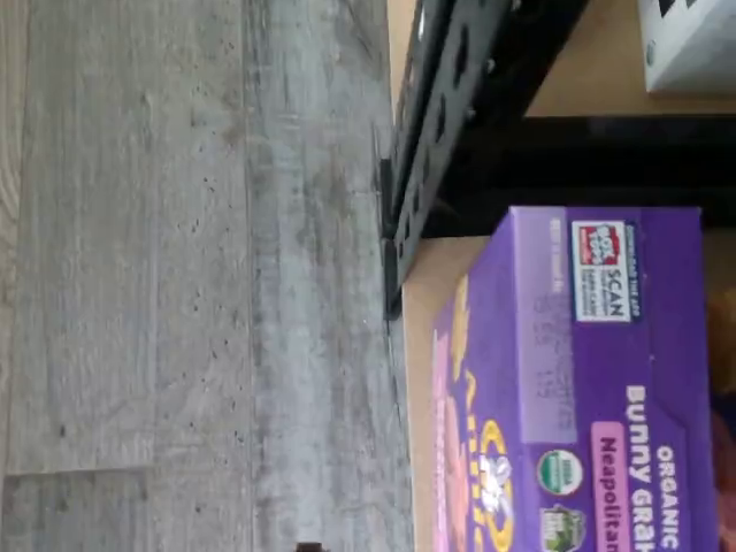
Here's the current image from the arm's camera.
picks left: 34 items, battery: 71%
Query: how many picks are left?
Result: 34 items
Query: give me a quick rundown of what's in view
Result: A purple box of organic bunny grahams sits on a tan shelf with a black metal frame, beside a grey wood-plank floor.
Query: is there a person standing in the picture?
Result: no, nobody in view
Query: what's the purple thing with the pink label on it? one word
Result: box
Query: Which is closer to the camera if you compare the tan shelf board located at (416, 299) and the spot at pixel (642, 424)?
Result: The spot at pixel (642, 424).
